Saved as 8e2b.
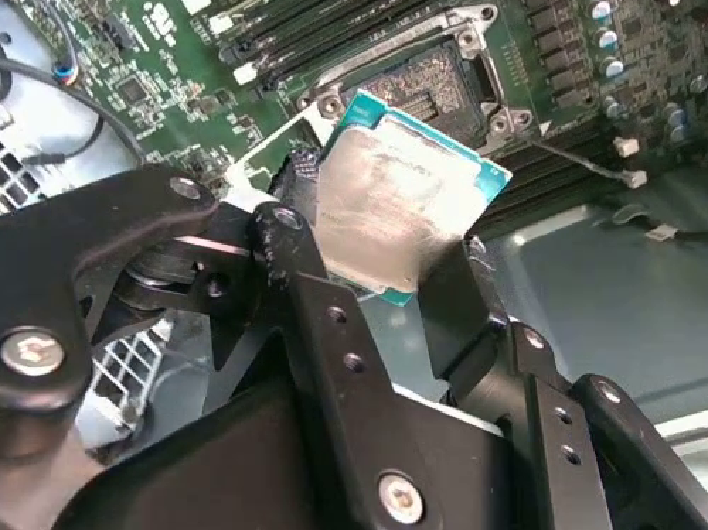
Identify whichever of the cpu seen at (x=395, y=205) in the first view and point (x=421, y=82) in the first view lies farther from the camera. point (x=421, y=82) in the first view
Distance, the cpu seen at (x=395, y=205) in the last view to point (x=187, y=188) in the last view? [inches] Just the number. 2
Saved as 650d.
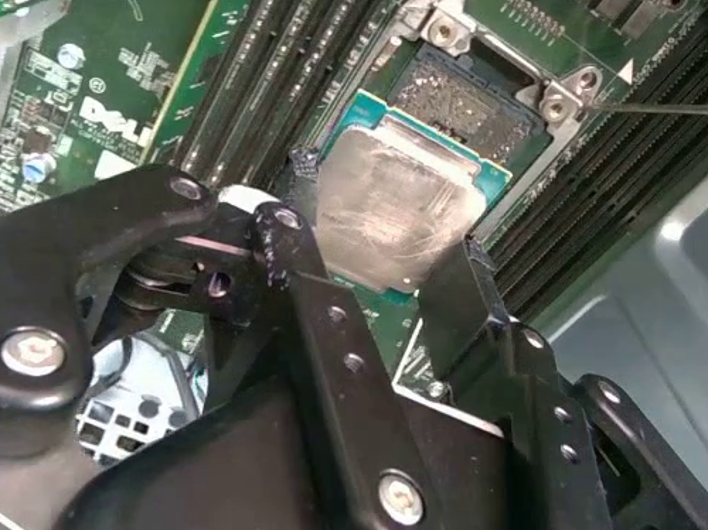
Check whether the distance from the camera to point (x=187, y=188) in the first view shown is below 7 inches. Yes
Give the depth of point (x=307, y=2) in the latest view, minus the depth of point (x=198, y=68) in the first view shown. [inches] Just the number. -4
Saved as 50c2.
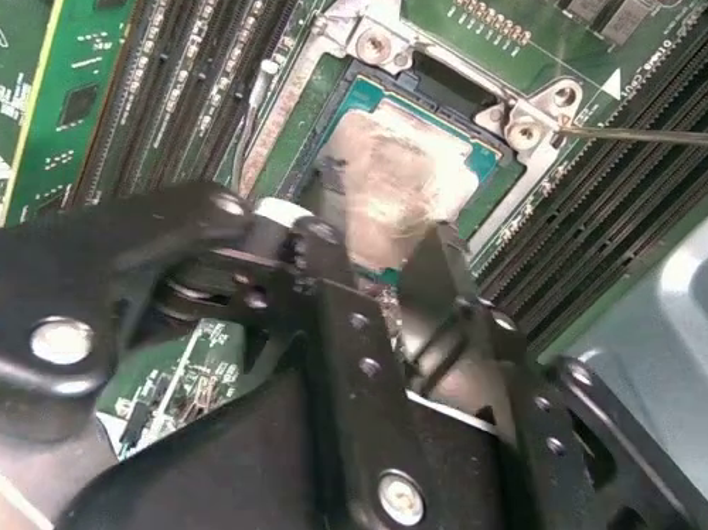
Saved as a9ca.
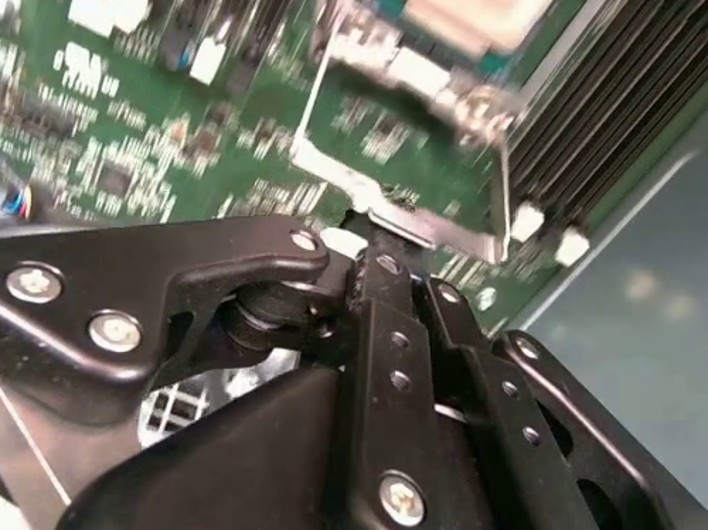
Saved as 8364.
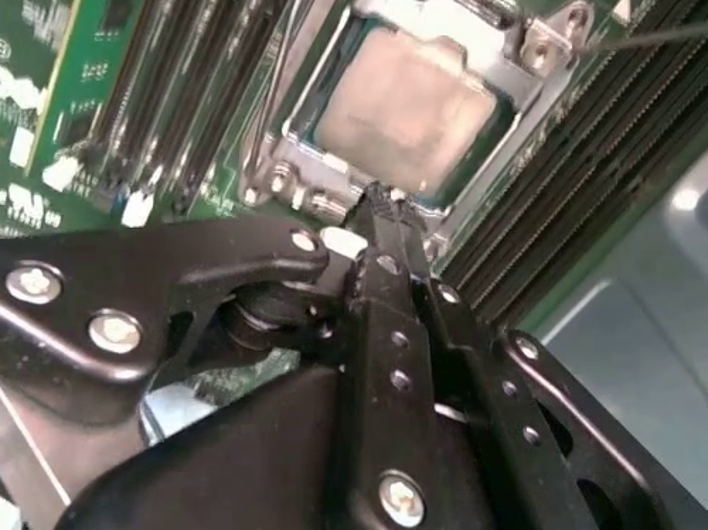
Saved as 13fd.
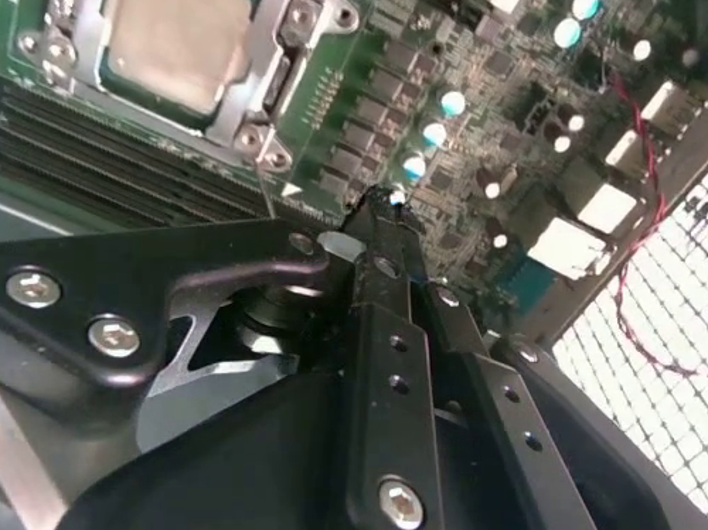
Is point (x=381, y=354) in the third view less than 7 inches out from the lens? Yes
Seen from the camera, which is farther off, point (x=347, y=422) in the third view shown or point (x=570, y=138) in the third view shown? point (x=570, y=138) in the third view shown
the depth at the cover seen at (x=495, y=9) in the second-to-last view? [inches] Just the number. 6
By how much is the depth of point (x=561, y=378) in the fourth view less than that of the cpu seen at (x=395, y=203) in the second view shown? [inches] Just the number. 1
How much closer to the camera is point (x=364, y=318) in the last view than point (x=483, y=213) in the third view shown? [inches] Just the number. 3
